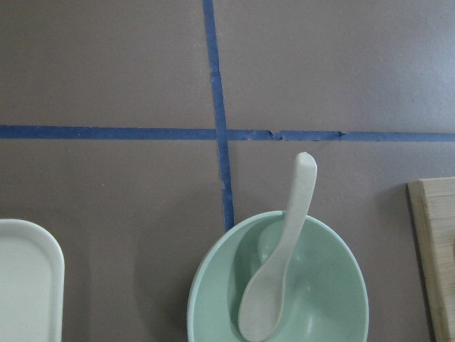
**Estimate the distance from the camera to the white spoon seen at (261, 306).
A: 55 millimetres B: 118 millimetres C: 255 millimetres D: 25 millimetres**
C

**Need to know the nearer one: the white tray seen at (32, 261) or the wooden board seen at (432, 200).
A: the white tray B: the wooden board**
A

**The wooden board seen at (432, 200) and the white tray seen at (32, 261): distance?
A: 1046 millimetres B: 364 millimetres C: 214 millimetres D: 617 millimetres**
B

